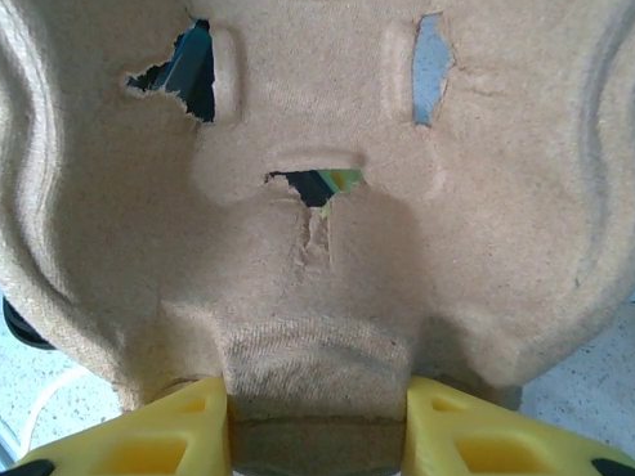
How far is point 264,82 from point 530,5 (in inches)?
2.06

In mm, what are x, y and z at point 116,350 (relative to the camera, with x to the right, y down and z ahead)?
(-33, 18, 83)

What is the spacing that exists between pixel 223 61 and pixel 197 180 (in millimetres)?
26

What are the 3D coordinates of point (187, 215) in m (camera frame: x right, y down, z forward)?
(-0.026, -0.005, 0.101)

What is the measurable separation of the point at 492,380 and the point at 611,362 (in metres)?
0.368

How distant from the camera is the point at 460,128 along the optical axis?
3.92 inches

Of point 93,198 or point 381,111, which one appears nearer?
point 93,198

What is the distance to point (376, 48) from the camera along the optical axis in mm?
104

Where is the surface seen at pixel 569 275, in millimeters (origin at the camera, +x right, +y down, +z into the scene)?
(40, 6, 81)

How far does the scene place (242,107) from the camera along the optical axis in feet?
0.351

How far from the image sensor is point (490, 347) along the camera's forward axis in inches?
3.45

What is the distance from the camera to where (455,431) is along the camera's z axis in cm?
7.1

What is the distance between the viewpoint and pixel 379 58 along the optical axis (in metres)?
0.105

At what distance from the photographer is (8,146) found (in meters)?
0.068

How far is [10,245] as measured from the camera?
0.073m

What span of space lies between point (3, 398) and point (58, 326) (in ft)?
1.579

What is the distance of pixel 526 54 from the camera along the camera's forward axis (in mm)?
82

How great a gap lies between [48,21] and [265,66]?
4.6 centimetres

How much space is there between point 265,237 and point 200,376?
2.9 centimetres
